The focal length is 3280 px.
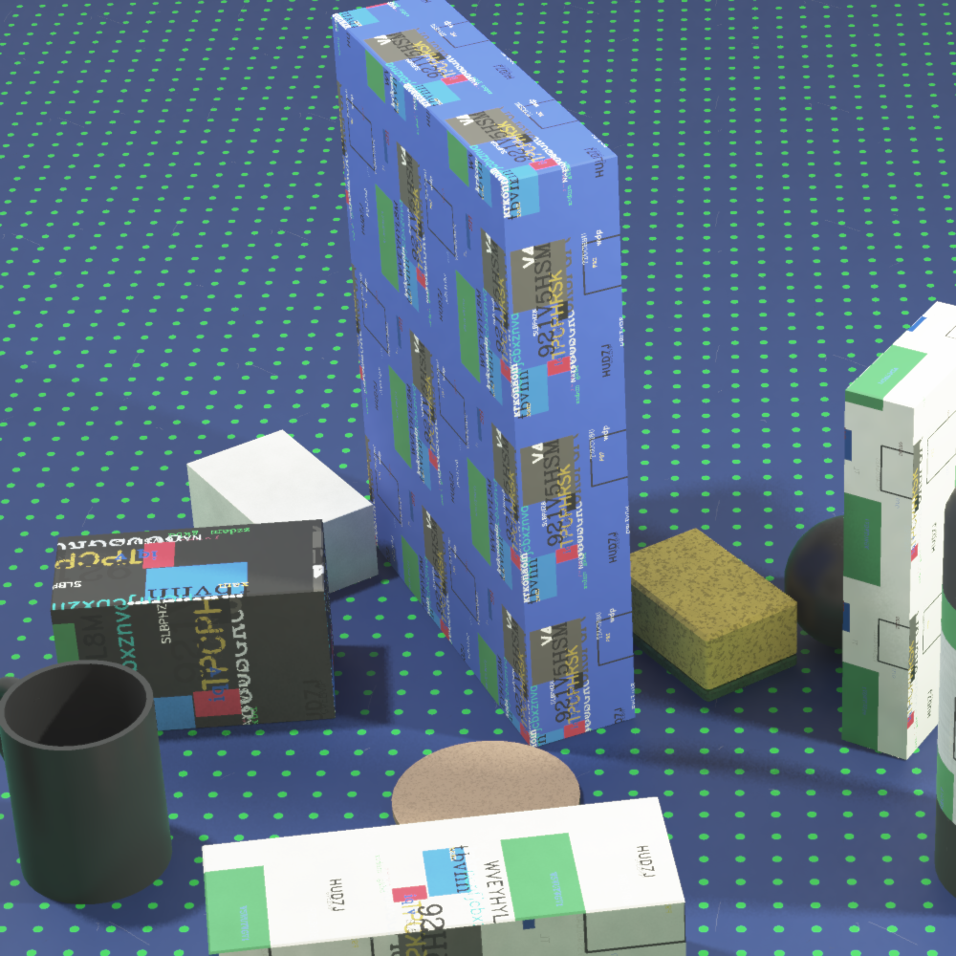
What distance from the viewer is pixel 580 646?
1.550m

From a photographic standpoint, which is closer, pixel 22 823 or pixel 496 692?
pixel 22 823

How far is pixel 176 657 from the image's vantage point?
157.3cm

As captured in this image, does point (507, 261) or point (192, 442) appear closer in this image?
point (507, 261)

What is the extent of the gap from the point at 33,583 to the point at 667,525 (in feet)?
1.095

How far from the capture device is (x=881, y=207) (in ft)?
6.663

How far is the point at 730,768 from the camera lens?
1.547 metres

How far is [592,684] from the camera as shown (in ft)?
5.130

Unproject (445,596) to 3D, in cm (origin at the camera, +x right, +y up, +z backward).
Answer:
(-1.6, -5.9, -163.5)

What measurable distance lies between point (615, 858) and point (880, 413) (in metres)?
0.239

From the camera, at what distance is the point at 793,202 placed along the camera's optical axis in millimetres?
2044

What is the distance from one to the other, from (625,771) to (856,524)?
0.542ft

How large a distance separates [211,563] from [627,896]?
1.073 ft

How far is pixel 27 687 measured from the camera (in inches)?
58.60

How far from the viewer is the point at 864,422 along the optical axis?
1.463m

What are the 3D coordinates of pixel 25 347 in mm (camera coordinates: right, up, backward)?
(-267, 77, -1933)

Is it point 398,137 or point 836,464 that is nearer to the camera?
point 398,137
